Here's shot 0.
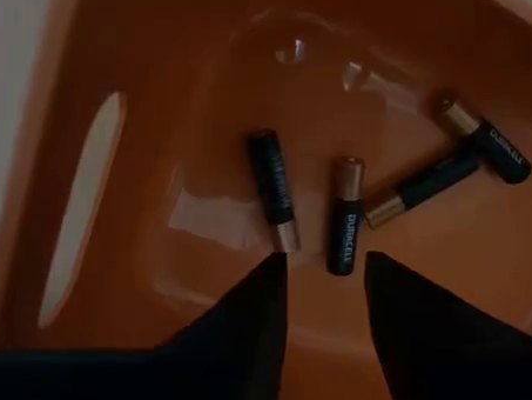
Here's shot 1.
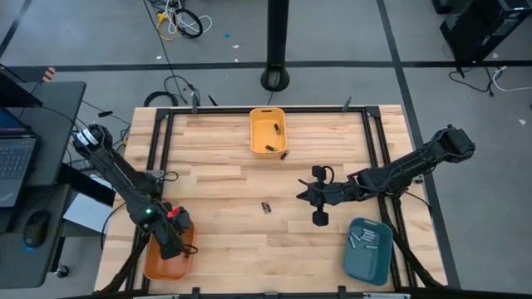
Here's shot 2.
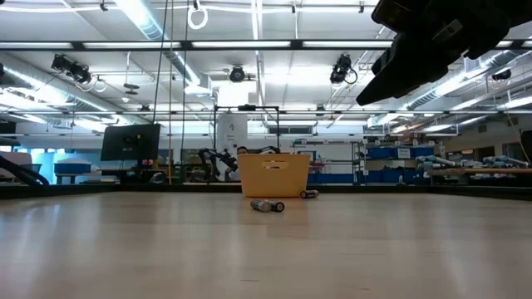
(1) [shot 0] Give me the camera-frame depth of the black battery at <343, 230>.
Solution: approximately 13.5 centimetres
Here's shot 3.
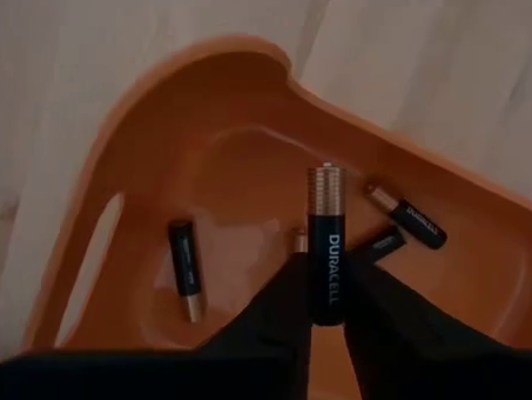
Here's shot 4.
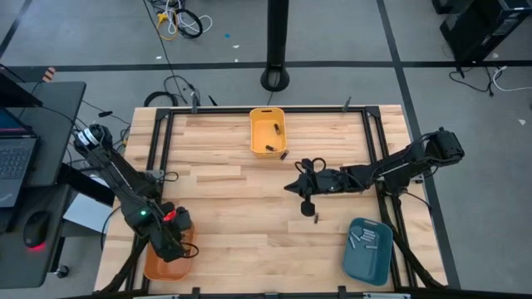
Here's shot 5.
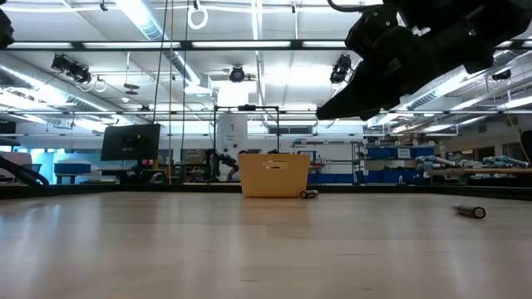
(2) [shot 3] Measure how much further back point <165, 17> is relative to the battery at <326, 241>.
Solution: approximately 5.7 centimetres
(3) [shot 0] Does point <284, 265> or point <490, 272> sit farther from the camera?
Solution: point <490, 272>
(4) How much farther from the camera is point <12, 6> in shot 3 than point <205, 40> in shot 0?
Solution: 2.6 centimetres
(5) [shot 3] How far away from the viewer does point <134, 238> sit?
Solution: approximately 16.2 centimetres
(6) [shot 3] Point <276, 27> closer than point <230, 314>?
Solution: yes
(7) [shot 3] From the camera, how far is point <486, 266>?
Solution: approximately 17.5 centimetres
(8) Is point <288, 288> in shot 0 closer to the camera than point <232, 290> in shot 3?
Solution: yes
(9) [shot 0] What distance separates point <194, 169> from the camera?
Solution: approximately 13.1 centimetres
